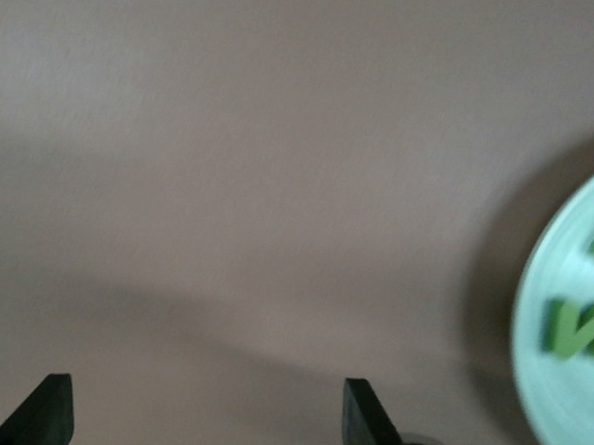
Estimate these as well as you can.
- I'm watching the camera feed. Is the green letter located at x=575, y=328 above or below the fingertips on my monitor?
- Above
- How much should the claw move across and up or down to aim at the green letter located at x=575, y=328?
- Right 7 in and up 0 in
